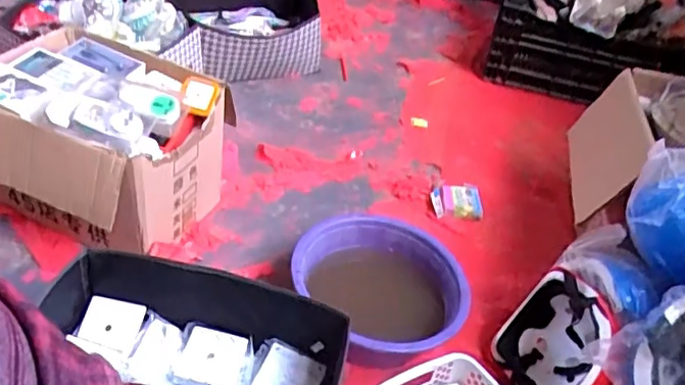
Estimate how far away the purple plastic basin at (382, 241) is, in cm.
101.2
